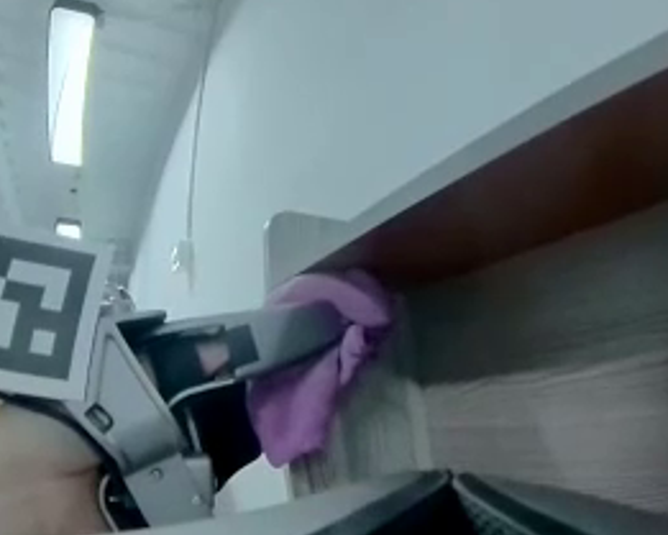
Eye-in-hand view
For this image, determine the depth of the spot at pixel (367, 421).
29.6 centimeters
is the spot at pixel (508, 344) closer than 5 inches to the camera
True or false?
False
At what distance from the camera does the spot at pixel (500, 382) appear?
26.0 centimeters
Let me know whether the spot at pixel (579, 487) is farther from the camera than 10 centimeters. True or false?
True
